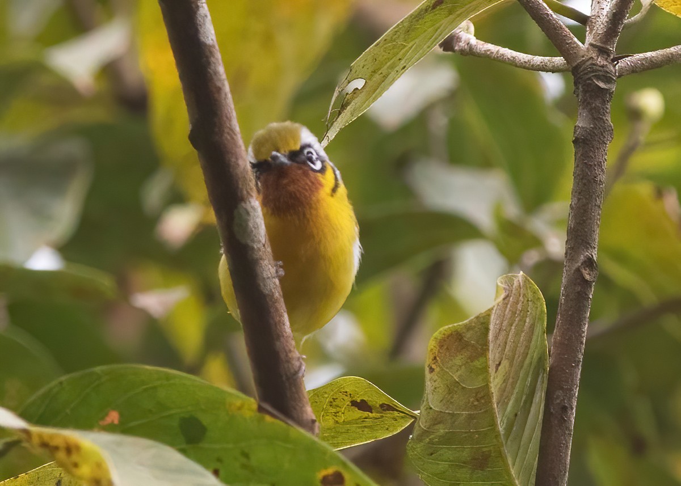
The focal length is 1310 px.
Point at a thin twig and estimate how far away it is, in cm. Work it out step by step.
Location: (500, 54)
Edge pixels: (444, 40), (569, 68)
Apparent size = √((569 - 444)² + (68 - 40)²) = 128 px
Actual size ≈ 5.0 cm
Distance = focal length · actual size / apparent size = 1310 · 5.0 / 128 = 51.2 cm
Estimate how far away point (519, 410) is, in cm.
50.9
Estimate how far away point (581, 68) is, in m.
0.482
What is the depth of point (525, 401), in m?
0.507
